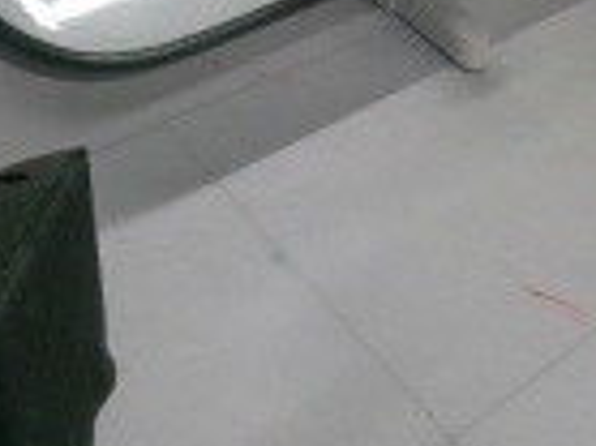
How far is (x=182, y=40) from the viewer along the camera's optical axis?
6.90 inches

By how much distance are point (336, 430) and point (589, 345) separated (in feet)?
0.189

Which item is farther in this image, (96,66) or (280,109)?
(280,109)

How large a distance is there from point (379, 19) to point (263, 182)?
0.067 meters

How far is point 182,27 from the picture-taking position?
0.175 m

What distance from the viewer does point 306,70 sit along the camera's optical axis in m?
0.224

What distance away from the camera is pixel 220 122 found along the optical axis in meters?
0.209

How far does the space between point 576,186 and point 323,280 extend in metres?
0.068

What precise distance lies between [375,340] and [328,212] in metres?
0.032

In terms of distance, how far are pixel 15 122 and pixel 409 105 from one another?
89 millimetres

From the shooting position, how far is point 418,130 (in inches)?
8.53

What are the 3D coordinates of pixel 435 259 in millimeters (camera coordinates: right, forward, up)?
(28, 193, -8)

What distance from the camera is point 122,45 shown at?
6.65 inches

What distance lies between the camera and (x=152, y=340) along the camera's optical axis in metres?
0.169

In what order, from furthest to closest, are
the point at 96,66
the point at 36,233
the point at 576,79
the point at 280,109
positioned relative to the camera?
the point at 576,79 > the point at 280,109 > the point at 96,66 > the point at 36,233

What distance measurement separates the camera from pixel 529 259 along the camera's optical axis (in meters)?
0.197

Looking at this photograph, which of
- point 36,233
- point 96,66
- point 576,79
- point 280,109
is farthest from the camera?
point 576,79

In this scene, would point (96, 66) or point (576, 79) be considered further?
point (576, 79)

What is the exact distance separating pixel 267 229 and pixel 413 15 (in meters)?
0.077

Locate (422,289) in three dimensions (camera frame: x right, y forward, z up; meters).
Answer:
(0.025, 0.187, -0.014)

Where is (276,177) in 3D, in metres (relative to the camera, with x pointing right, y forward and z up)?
(-0.005, 0.201, 0.009)

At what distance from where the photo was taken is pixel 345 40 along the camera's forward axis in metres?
0.234
